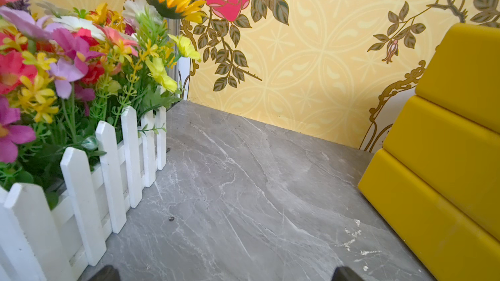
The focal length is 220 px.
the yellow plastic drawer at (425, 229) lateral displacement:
Right: 23 cm
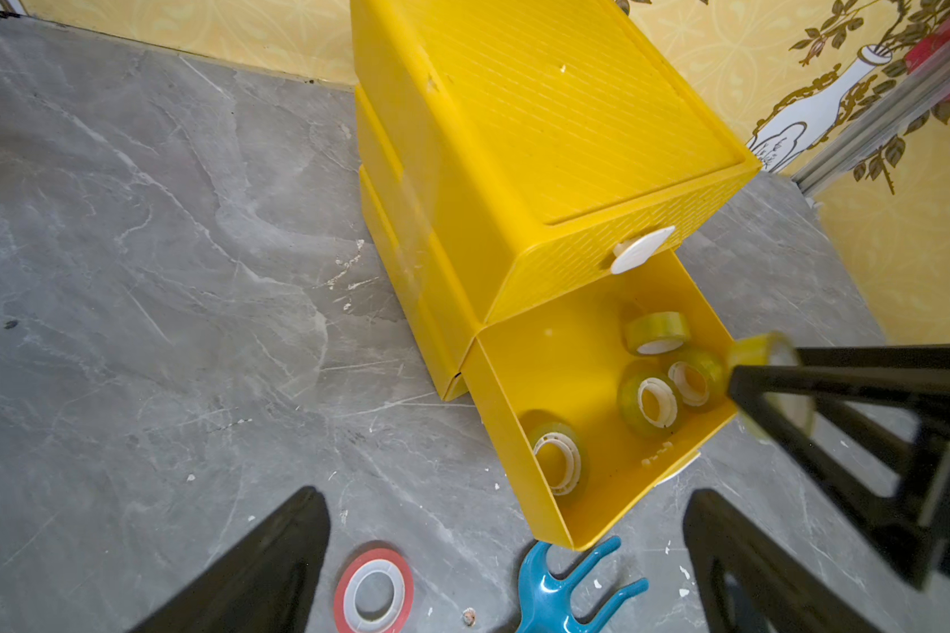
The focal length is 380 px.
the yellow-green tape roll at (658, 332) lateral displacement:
Right: 12 cm
